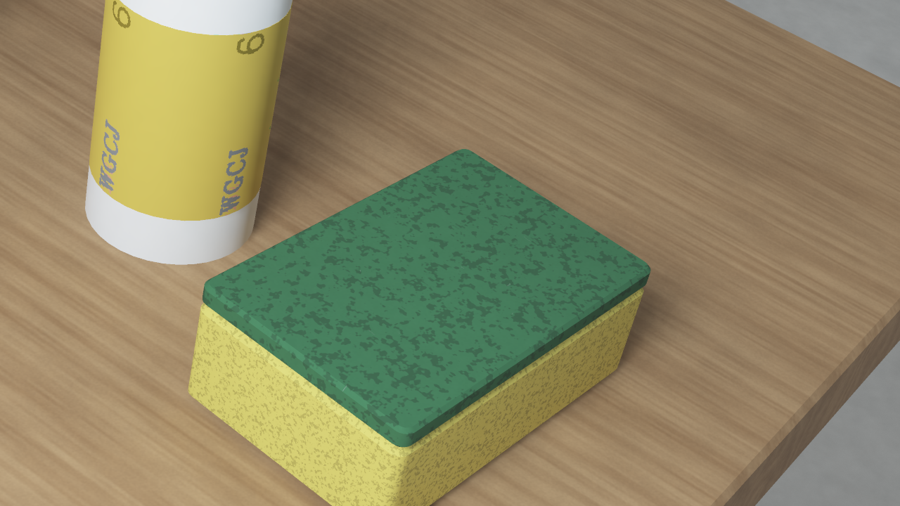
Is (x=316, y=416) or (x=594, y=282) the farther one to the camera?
(x=594, y=282)

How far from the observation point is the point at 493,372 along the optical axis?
1.359ft

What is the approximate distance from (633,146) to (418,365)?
18.7 centimetres

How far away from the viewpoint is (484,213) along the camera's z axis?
0.464 m

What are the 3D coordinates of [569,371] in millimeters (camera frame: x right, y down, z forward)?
(30, 30, 451)

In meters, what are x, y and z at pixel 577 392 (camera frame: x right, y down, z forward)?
(0.033, 0.036, 0.465)

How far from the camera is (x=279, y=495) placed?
16.52 inches

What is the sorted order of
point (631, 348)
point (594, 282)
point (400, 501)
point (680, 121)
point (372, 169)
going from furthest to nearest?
point (680, 121), point (372, 169), point (631, 348), point (594, 282), point (400, 501)

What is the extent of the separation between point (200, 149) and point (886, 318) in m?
0.212

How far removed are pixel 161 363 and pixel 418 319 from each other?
0.070m

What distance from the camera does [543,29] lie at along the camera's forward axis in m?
0.623

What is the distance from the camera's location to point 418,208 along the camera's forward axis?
1.509 feet

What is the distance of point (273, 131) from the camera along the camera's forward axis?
54.0cm

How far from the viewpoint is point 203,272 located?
18.88 inches

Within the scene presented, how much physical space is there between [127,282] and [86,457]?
2.63 inches

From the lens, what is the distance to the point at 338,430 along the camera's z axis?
15.97 inches

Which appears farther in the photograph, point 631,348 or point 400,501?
point 631,348

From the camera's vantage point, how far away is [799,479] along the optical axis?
65.16 inches

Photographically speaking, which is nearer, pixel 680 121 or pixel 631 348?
pixel 631 348

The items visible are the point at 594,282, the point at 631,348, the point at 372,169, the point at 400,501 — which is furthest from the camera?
the point at 372,169

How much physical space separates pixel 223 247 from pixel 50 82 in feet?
0.305

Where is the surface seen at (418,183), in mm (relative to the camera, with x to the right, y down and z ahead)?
(-8, -18, 469)

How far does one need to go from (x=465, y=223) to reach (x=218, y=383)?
0.078 meters
